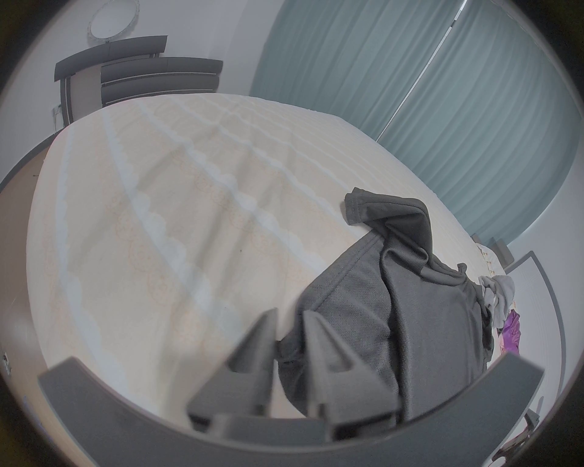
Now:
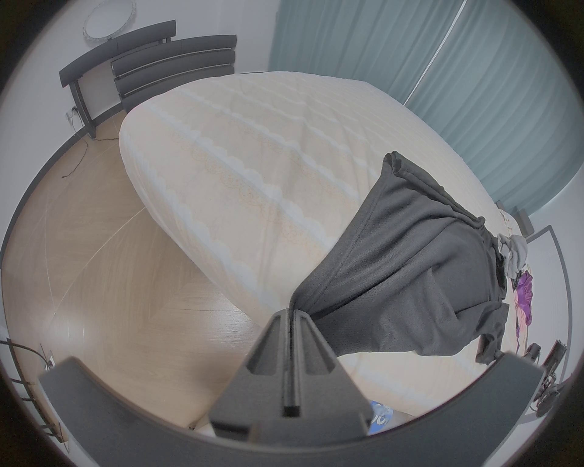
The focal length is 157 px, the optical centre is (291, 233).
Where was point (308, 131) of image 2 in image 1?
[182, 156]
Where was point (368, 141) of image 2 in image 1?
[289, 170]
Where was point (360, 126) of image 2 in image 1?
[289, 150]
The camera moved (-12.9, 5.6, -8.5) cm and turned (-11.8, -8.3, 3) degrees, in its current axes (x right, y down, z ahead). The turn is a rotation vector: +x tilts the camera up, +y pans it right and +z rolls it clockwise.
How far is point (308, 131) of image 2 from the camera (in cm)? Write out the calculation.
Same point in image 1: (182, 156)
Lens distortion: too large to triangulate
Depth ≈ 21.9 cm
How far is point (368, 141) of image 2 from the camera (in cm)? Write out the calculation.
Same point in image 1: (289, 170)
Lens distortion: too large to triangulate
Depth ≈ 25.7 cm
